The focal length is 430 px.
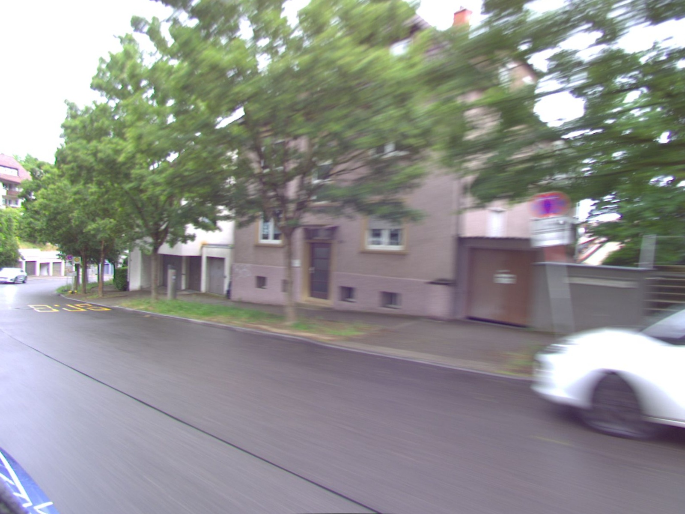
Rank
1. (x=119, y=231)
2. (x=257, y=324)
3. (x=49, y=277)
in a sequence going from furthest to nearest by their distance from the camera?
1. (x=49, y=277)
2. (x=119, y=231)
3. (x=257, y=324)

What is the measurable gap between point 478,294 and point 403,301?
10.7 feet

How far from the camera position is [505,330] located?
34.4ft

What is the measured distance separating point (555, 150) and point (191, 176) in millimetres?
9955

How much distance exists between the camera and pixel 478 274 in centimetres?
1244

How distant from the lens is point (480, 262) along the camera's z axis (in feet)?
40.7

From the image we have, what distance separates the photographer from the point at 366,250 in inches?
578

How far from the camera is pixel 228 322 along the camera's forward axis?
12743 mm

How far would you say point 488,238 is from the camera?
12069mm

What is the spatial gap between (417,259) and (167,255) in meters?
18.8

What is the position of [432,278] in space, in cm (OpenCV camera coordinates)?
(275, 63, 1299)

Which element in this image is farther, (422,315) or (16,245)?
(16,245)

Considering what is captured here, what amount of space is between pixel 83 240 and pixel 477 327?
86.7 feet

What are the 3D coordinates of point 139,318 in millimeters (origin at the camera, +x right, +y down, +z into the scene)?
(-7093, 2072, 15016)

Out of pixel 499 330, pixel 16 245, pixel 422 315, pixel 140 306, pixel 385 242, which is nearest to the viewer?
pixel 499 330

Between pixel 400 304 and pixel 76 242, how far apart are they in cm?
2541

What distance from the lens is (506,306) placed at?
1188 centimetres

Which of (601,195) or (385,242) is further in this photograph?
(385,242)

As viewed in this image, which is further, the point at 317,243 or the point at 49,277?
the point at 49,277

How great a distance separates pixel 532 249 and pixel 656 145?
4.62 m

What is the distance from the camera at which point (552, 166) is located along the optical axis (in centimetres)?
846

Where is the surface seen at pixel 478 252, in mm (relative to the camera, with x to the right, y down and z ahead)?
(3964, -112, 12466)

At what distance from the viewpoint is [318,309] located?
52.1 feet
